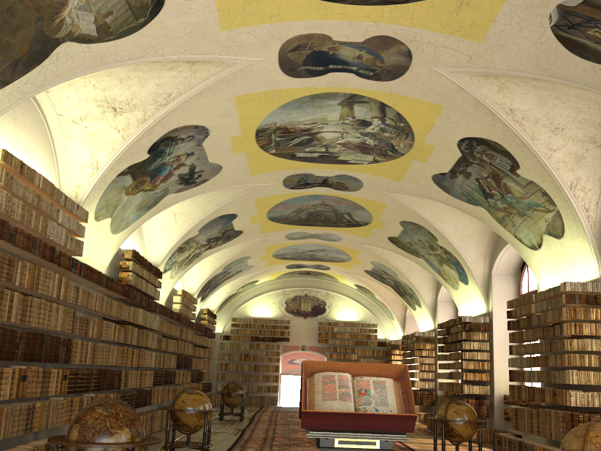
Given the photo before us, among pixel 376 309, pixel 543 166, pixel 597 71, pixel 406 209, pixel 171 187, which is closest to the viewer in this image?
pixel 597 71

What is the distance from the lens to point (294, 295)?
126 ft

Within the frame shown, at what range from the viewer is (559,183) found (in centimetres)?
1316

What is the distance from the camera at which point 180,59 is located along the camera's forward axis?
36.2ft

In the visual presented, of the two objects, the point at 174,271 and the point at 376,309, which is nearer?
the point at 174,271

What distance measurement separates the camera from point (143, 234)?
20.6 metres

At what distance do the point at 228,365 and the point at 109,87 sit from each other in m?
26.9

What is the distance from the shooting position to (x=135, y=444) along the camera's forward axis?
23.5 ft

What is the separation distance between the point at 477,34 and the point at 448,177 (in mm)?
6434

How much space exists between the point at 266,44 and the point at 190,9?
1.85m

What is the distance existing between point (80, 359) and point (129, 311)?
374 centimetres

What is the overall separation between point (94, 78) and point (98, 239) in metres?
4.71

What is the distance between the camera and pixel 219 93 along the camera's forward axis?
12.7m

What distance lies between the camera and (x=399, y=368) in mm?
7587

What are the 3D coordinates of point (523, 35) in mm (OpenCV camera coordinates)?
(3422, -2922, 9961)

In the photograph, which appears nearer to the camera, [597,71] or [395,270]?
[597,71]

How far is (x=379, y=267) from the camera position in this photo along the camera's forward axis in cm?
2995

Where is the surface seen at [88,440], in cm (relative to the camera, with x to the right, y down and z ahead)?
(-235, 238, 716)

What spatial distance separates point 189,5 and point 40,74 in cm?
236

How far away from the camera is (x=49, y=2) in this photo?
822 centimetres

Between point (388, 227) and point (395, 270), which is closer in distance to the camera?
point (388, 227)

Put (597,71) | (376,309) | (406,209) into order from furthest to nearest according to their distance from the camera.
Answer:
1. (376,309)
2. (406,209)
3. (597,71)

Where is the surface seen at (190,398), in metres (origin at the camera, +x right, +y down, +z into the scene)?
(-2.34, 3.71, 13.81)
